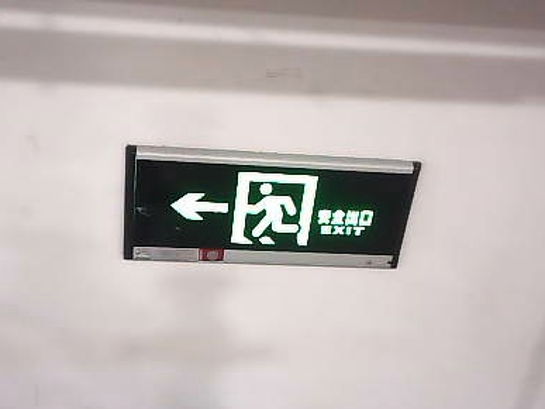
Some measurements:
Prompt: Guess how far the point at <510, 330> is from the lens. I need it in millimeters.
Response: 905mm

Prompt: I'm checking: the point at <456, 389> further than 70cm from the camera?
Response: yes

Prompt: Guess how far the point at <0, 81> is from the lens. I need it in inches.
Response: 23.6in

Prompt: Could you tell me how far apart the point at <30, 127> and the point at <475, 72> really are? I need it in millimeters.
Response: 460mm

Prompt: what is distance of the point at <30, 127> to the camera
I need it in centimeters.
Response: 62.9cm

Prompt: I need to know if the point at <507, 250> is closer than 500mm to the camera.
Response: no

